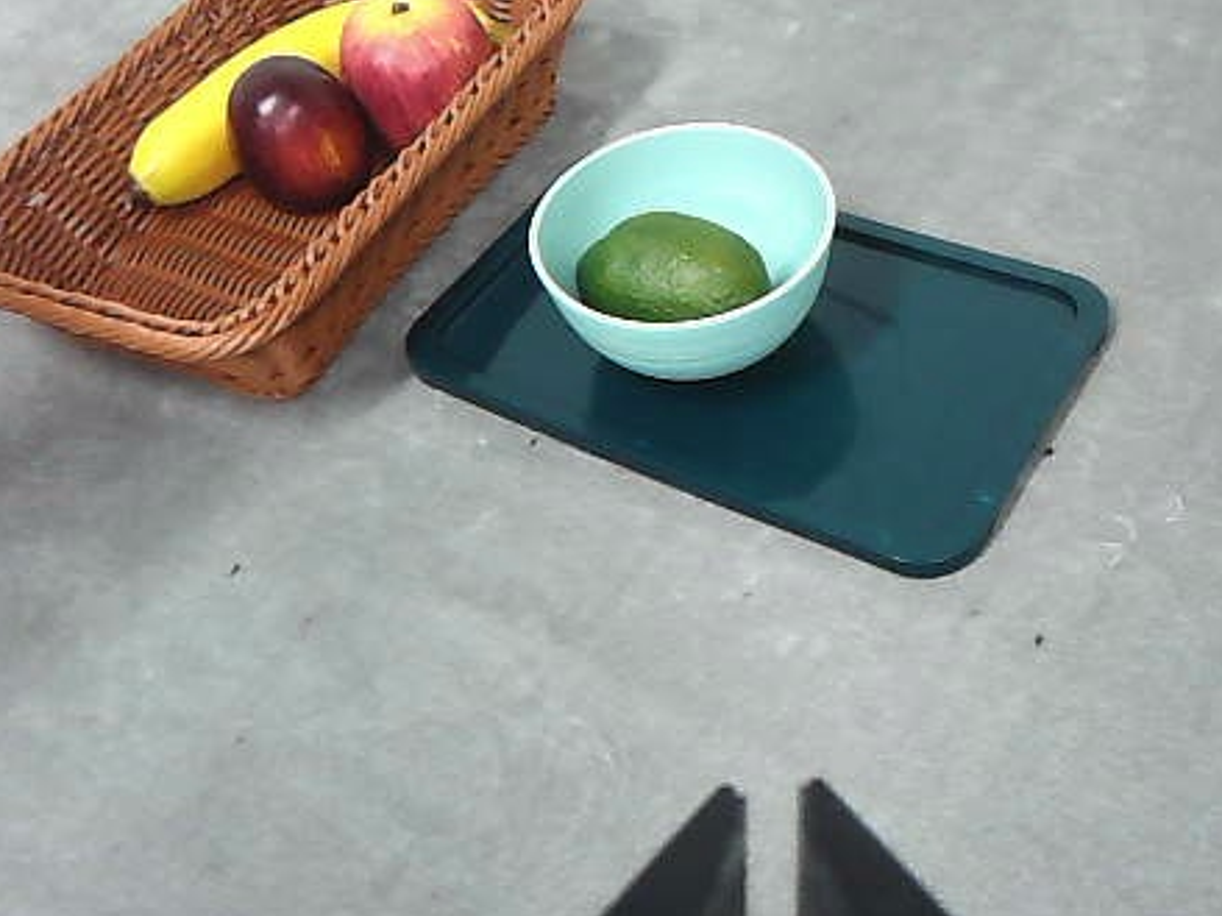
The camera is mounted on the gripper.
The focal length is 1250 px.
Of the dark teal tray and the banana, the one with the larger depth is the banana.
The span of the dark green avocado along its longest direction is 8 centimetres.
Comparing the red-orange fruit at pixel (413, 57) with the dark green avocado, the nearer to the camera is the dark green avocado.
